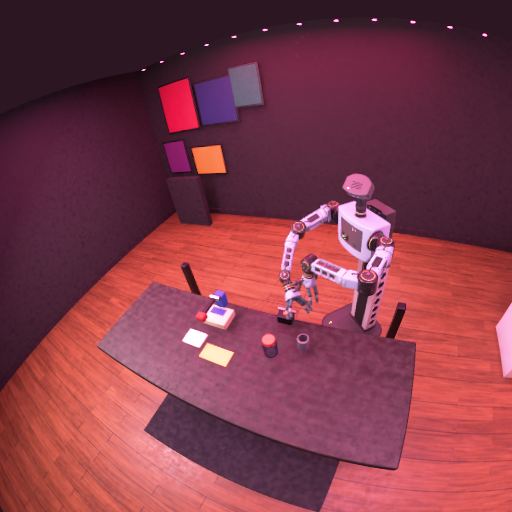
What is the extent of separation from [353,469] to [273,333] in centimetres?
118.5

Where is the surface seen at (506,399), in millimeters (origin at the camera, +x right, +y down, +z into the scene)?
(2134, 1223, 1203)

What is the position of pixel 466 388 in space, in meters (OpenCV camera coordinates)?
(1.758, 1.107, 1.450)

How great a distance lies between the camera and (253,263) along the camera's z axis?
322.8 centimetres

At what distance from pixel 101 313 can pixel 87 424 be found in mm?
1512

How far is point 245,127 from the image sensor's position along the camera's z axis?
330.7cm

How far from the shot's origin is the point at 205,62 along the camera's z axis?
9.349 feet

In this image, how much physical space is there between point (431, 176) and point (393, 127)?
0.782m

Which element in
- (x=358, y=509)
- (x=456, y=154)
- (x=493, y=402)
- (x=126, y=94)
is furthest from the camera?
(x=126, y=94)

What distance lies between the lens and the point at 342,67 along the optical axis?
7.544 ft

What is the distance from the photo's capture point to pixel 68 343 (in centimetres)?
251.1

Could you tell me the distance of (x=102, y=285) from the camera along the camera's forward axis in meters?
3.350

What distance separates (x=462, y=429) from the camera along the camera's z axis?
3.953ft

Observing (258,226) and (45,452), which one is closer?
(45,452)

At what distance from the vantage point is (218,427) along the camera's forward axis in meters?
1.673

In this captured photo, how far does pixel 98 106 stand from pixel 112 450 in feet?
13.831

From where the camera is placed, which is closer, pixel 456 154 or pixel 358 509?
pixel 358 509

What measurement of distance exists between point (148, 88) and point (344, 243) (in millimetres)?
4058

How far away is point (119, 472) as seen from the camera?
1.351m

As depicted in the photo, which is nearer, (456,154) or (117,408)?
(117,408)

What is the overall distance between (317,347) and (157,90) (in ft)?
13.992

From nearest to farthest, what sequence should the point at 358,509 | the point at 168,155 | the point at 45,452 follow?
the point at 358,509, the point at 45,452, the point at 168,155

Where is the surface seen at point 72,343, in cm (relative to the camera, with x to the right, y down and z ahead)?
(-226.6, 108.0, 250.8)
